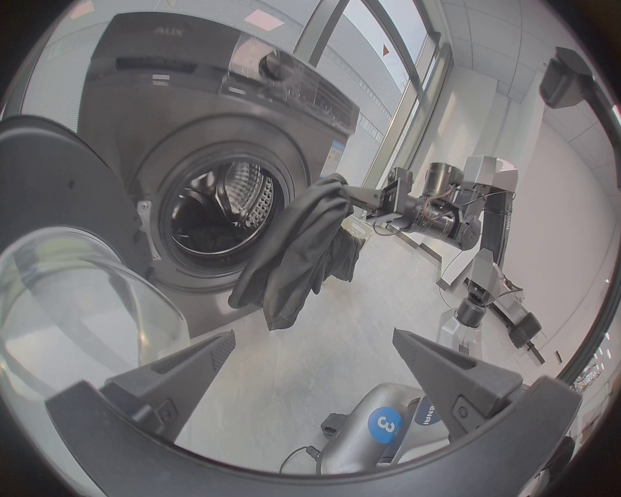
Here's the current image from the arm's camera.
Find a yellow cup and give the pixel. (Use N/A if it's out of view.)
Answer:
N/A
